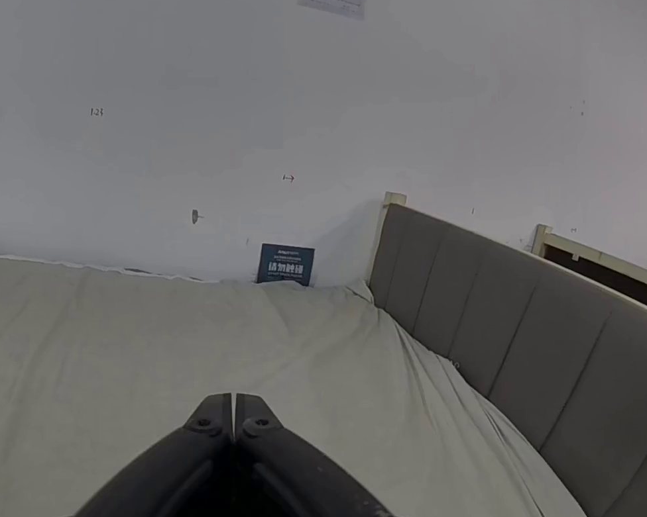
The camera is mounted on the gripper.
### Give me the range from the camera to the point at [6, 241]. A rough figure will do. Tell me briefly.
Roughly 908 millimeters.

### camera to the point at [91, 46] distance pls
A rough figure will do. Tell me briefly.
Around 841 millimeters.

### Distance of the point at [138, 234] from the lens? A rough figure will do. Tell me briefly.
The camera is 1052 millimeters from the point at [138, 234].

